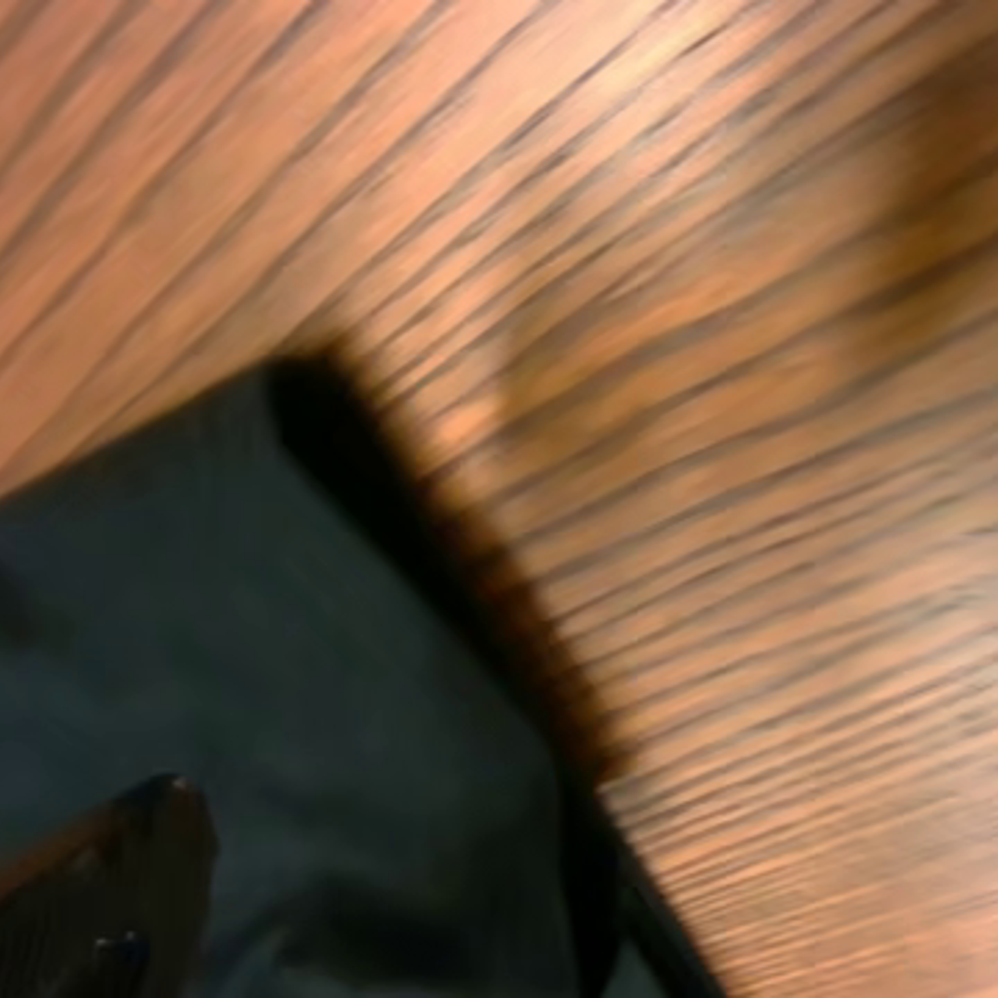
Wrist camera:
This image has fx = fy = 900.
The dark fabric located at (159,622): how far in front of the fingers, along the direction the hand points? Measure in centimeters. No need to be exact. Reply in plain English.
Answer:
That'd be 8 centimeters.
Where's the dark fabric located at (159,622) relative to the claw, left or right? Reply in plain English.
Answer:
Looks like left.
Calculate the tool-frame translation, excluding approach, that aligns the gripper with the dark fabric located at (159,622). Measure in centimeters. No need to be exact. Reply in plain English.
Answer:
Shift 10 centimeters left and 3 centimeters down.
